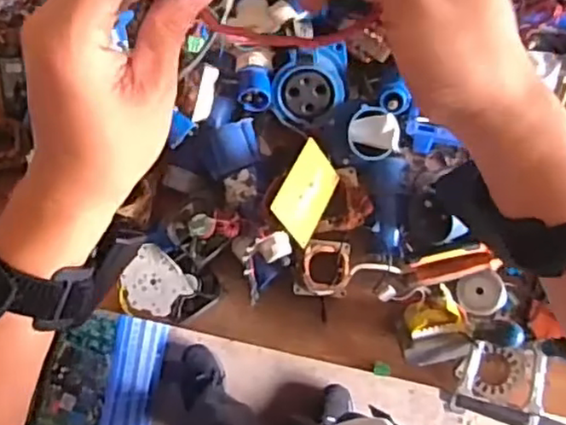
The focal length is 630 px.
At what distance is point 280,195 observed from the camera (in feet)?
2.572

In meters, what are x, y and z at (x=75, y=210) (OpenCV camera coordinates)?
(-0.097, -0.001, 0.299)

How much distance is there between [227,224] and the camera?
83.4 cm

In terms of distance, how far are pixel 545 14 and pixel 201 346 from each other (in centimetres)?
109.1

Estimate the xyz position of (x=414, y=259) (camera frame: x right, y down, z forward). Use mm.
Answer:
(182, 66, 875)

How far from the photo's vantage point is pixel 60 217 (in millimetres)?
300

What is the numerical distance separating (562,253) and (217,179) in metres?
0.583

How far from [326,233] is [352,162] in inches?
4.25

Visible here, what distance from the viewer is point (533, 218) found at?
31.0 centimetres

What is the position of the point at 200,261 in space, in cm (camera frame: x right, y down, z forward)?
(-11.2, 6.7, 86.5)

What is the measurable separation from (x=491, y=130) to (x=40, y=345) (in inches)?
10.01

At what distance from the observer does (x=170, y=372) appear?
5.110 ft

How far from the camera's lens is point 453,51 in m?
0.261

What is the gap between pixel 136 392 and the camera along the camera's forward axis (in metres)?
1.371

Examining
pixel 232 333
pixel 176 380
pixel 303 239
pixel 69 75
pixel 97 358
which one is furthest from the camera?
pixel 176 380

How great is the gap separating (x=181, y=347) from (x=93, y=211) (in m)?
1.315

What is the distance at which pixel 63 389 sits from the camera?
4.505ft

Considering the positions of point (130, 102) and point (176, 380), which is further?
point (176, 380)

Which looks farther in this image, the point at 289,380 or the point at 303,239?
the point at 289,380

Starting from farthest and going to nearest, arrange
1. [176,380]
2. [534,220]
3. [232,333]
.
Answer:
[176,380] → [232,333] → [534,220]

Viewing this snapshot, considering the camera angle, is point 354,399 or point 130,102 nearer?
point 130,102

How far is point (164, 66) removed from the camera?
0.951 feet

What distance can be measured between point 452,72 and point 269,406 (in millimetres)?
1374
